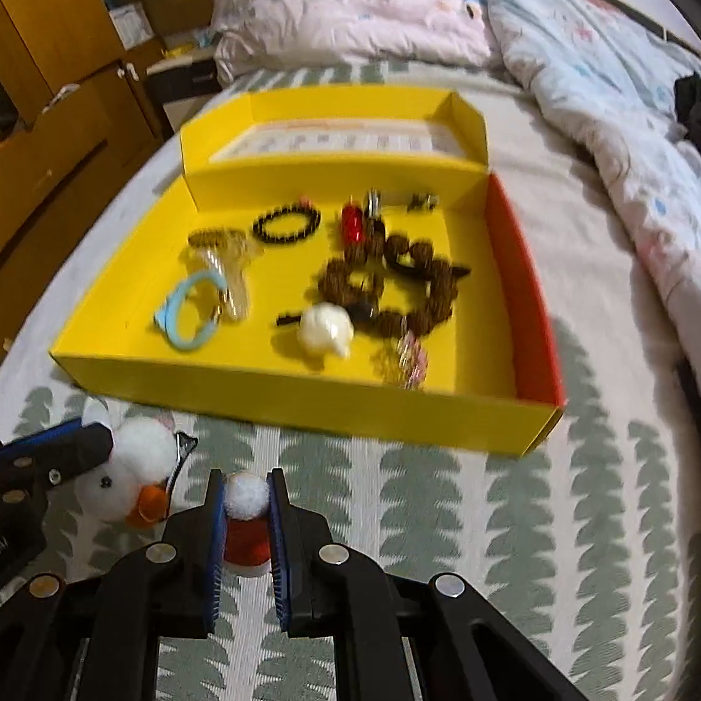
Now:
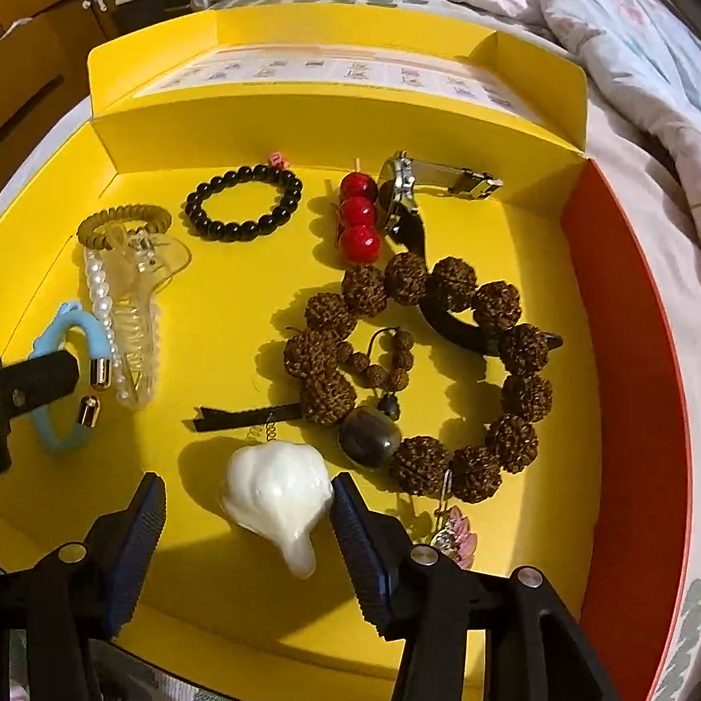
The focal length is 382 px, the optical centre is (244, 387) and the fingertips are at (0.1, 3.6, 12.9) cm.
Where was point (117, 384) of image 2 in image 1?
[231, 306]
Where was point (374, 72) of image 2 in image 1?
[360, 141]
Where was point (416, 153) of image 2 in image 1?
[384, 188]
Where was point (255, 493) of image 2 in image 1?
[318, 322]
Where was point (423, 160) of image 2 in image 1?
[389, 191]
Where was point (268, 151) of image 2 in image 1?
[298, 195]
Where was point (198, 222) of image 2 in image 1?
[262, 237]
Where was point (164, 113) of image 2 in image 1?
[232, 173]
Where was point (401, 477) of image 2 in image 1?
[381, 326]
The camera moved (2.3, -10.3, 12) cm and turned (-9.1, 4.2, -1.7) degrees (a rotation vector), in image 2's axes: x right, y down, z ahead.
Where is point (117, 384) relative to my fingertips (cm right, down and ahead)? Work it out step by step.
Match in image 1: (231, 306)
Lens distortion: small
With the camera's turn undone = (231, 306) rotated by (9.1, -4.2, 1.7) degrees = (205, 238)
Disparity in y = 238 - 384 = -146 px
Pixels from centre = 238 - 387 = -149 px
Depth = (focal length * move down - pixels from centre * move ahead) / disparity = (382 * (-10.3) - (-149) * 12) / (-146) = (-3934.6 - (-1788)) / (-146) = -2146.6 / (-146) = 14.7 cm
Right of the camera ≈ -5.1 cm
Down from the camera ≈ -0.1 cm
From the fingertips = (right, down, depth) - fingertips = (-5.1, -0.1, 14.7) - (0.1, 3.6, 12.9) = (-5.2, -3.7, 1.8) cm
Between the fingers? no
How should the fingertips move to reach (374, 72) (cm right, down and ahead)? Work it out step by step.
Match in image 1: (360, 141)
Lens distortion: large, but it has little effect on this depth
With the camera's turn undone = (360, 141) rotated by (9.1, -4.2, 1.7) degrees = (351, 55)
Disparity in x = 351 - 374 = -23 px
Pixels from centre = 351 - 244 = 107 px
Depth = (focal length * move right - pixels from centre * move ahead) / disparity = (382 * 2.3 - 107 * 12) / (-23) = (878.6 - 1284) / (-23) = -405.4 / (-23) = 17.6 cm
Right of the camera ≈ 8.5 cm
Down from the camera ≈ -20.6 cm
From the fingertips = (right, down, depth) - fingertips = (8.5, -20.6, 17.6) - (0.1, 3.6, 12.9) = (8.4, -24.2, 4.7) cm
Between the fingers? no
